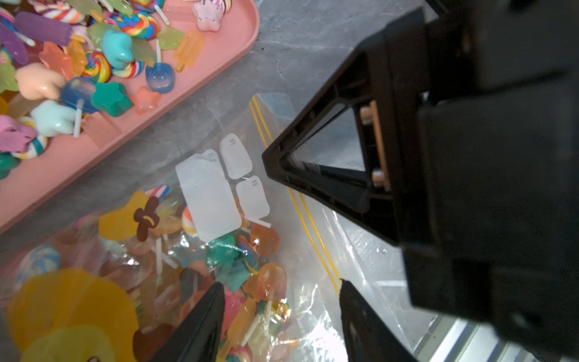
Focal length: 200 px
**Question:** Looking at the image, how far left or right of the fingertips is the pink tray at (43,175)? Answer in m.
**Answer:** Left: 0.164 meters

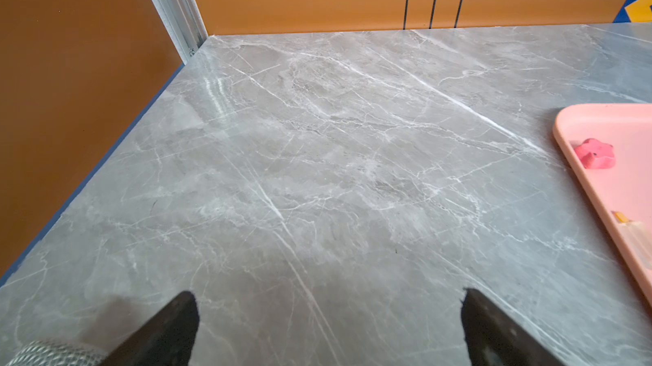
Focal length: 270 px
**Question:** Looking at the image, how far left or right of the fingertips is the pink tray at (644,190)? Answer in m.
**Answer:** Right: 0.214 meters

